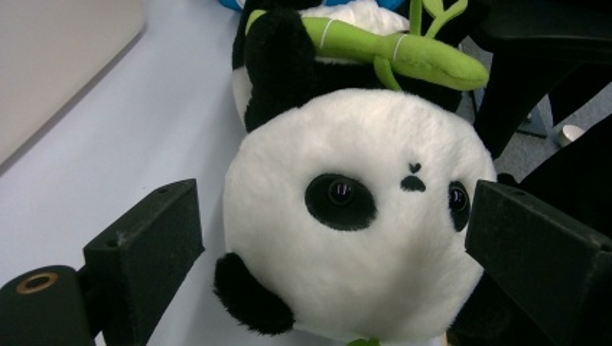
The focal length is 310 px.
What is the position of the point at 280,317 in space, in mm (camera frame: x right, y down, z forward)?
(-10, 57, 124)

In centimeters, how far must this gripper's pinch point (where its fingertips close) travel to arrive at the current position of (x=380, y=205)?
1.8

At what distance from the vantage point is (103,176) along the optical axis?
222 millimetres

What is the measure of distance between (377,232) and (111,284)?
8.2 centimetres

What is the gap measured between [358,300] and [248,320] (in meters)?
0.04

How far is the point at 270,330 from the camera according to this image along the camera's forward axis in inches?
4.92

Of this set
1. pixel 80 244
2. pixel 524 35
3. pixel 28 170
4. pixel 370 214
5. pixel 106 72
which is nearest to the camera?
pixel 370 214

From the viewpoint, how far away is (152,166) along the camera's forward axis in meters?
0.23

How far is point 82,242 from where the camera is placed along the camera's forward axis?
7.67 inches

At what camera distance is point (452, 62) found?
128 millimetres

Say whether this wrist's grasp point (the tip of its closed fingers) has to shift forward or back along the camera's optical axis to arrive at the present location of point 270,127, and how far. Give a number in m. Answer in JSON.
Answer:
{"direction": "forward", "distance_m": 0.026}

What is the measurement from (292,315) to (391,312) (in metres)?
0.04

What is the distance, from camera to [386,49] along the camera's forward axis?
148mm

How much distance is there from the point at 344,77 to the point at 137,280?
0.428 ft

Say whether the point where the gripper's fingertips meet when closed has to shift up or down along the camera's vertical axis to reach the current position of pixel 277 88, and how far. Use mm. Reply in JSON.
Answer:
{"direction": "up", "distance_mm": 50}

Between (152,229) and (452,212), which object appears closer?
(152,229)

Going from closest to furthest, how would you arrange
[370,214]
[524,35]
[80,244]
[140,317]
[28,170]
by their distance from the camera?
[140,317] → [370,214] → [80,244] → [28,170] → [524,35]

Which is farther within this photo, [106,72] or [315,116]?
[106,72]

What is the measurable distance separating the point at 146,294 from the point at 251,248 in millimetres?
64

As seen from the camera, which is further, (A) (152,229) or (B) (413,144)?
(B) (413,144)

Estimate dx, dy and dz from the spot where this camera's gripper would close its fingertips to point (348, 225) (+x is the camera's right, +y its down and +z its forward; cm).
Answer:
(0.6, 1.2, 0.3)

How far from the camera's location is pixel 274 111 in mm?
163

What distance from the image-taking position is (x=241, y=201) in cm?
13.4

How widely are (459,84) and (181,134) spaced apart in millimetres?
204

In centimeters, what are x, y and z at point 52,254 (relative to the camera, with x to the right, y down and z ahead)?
(-15.4, 5.0, 18.9)

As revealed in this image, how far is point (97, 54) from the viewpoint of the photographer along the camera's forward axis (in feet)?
0.88

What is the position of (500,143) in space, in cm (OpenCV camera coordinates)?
(30.6, -4.7, 49.2)
